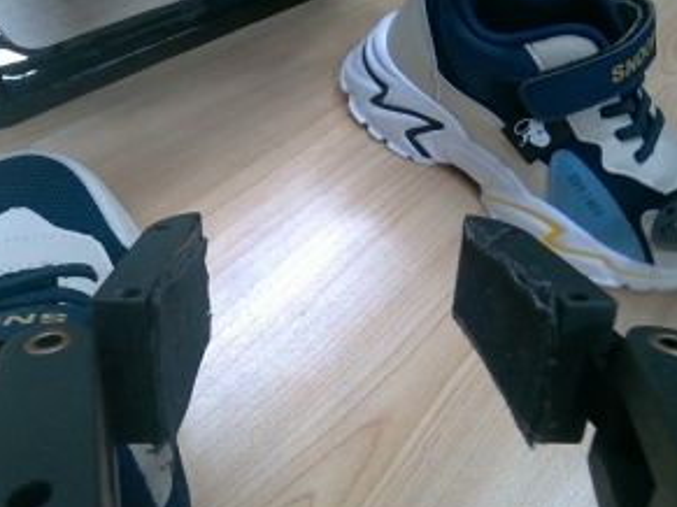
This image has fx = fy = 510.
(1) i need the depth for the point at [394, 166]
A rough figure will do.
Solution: Approximately 28 centimeters.
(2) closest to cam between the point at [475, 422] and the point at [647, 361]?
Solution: The nearer one is the point at [647, 361].
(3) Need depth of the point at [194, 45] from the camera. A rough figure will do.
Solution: The point at [194, 45] sits about 29 centimeters away.
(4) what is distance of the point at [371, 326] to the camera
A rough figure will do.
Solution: About 23 centimeters from the camera.
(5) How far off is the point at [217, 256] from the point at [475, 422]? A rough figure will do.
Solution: I get 13 centimeters.
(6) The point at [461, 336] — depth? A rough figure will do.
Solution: 24 centimeters, roughly.
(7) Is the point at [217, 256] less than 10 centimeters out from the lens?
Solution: No.
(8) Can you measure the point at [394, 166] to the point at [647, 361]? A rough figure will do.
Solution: Around 22 centimeters, point to point.
